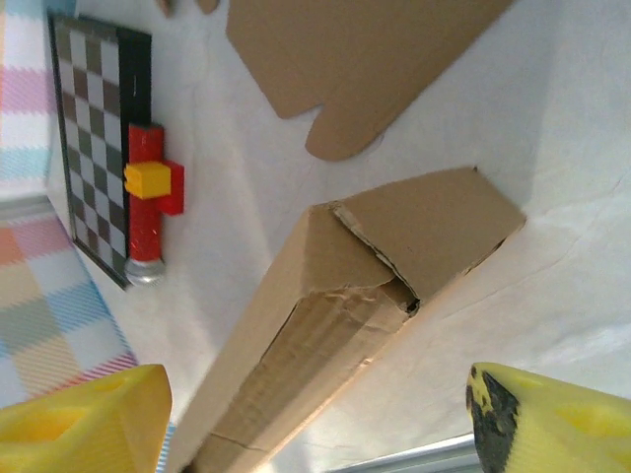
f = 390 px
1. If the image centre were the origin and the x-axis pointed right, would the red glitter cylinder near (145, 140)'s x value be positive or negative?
negative
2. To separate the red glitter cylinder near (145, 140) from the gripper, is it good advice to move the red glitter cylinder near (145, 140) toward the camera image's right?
no
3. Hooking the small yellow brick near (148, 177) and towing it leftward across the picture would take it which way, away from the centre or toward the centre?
away from the centre
